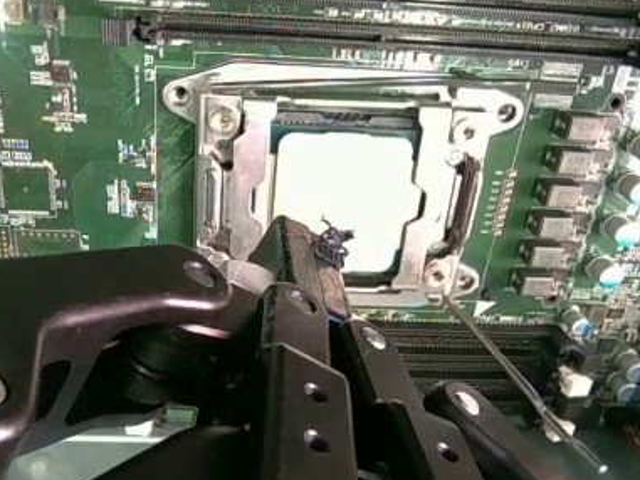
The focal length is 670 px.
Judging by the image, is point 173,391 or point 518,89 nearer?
point 173,391

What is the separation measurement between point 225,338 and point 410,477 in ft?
0.12

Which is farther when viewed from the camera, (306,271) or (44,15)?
(44,15)

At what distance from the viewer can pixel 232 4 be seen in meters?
0.18

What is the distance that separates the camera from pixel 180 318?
0.10m

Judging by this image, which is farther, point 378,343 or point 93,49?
point 93,49

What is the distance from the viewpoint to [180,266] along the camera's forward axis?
4.30 inches

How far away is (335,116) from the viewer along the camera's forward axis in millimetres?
192

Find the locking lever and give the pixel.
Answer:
(519,380)

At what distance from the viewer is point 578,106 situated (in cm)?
20.5

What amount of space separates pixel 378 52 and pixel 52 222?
10.7 cm

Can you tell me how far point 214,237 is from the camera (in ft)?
0.66

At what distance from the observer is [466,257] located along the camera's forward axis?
0.22 metres

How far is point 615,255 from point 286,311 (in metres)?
0.15

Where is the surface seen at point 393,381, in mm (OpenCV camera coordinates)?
(12, 24, 113)

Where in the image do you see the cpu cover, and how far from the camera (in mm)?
(217, 187), 192 mm

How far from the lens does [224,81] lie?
18.5 centimetres

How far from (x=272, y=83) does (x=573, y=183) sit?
9.5 centimetres

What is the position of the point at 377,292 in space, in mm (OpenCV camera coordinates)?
(18, 17, 219)
